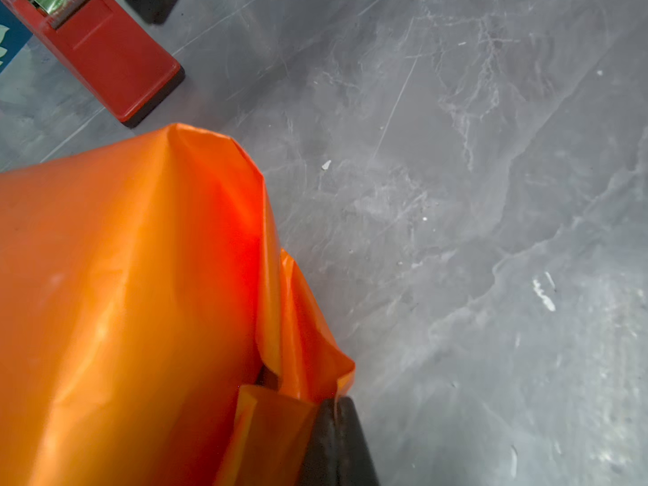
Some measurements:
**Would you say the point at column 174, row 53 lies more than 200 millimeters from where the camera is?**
Yes

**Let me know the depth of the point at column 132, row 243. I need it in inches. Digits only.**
2.9

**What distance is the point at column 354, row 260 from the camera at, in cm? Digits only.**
13.7

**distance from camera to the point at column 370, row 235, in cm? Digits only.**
13.9

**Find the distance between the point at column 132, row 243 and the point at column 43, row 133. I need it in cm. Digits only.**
31.2

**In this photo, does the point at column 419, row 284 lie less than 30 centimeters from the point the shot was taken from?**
Yes

